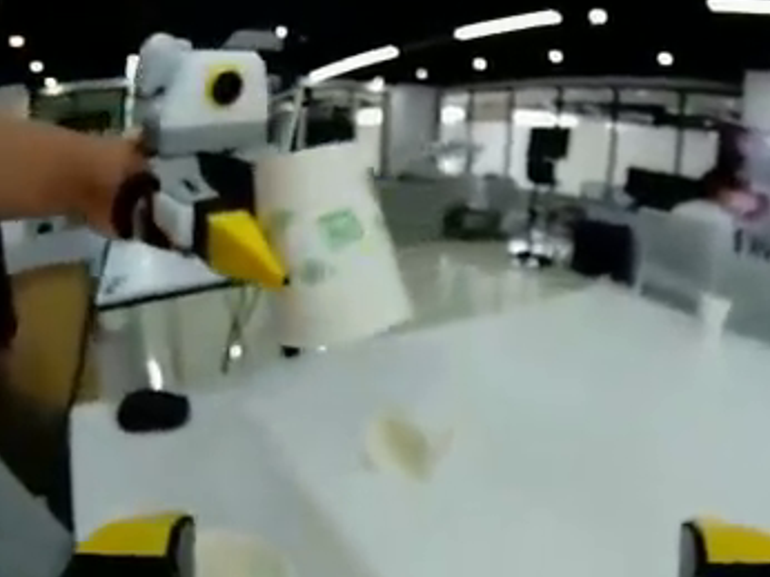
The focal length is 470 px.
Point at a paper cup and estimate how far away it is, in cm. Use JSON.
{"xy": [317, 208], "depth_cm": 18.9}
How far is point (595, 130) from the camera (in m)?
5.769
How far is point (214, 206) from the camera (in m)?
0.211
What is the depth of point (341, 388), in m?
0.638
